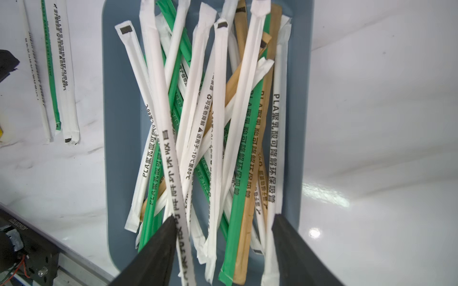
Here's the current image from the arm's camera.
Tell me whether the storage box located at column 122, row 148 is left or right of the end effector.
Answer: left
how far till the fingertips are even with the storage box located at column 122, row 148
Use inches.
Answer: 3.4 inches
